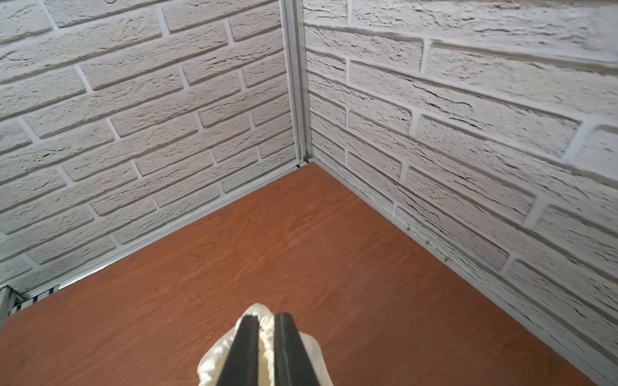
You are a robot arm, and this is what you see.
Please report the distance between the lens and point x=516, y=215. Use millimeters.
387 millimeters or so.

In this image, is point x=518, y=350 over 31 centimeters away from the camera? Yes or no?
yes

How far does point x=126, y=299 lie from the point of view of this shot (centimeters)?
It's about 45.5 centimeters away.

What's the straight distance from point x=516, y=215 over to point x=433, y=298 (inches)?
Around 6.0 inches.

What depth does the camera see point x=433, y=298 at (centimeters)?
44.4 centimeters from the camera.

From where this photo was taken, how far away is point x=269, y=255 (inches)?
Roughly 20.1 inches from the viewpoint.

